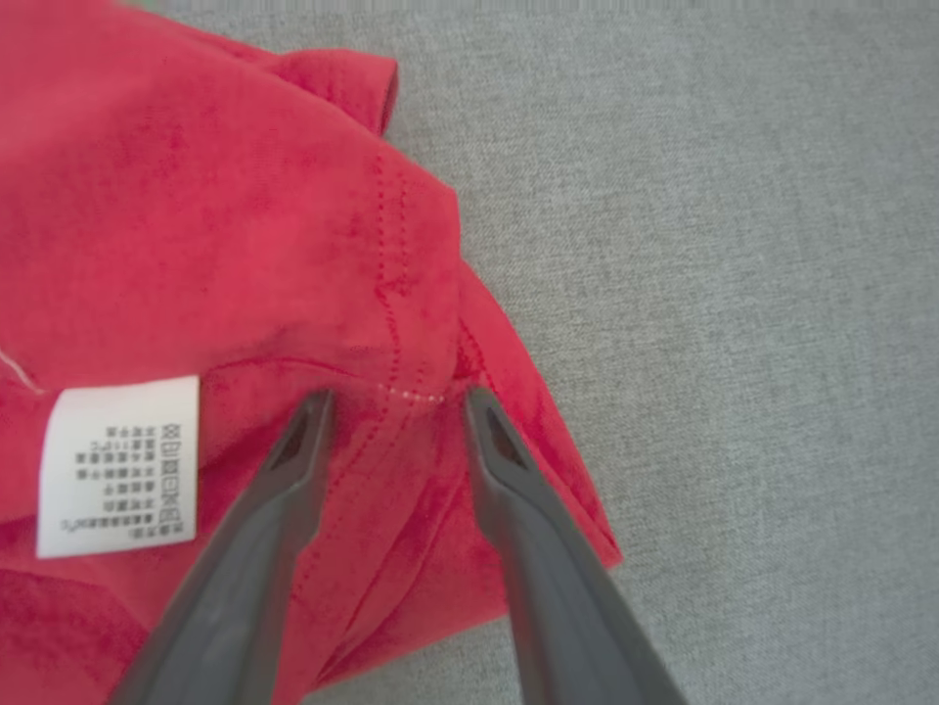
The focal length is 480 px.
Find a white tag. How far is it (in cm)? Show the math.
Position in the image: (116, 466)
Opposite edges: (115, 552), (118, 387)
Size in pixels = √((118 − 115)² + (552 − 387)²) = 165 px
True size ≈ 3.3 cm
Distance = focal length × true size / size in pixels = 480 × 3.3 / 165 = 9.6 cm
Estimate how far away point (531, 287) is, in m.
0.128
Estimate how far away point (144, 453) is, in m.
0.096
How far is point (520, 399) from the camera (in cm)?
12.2
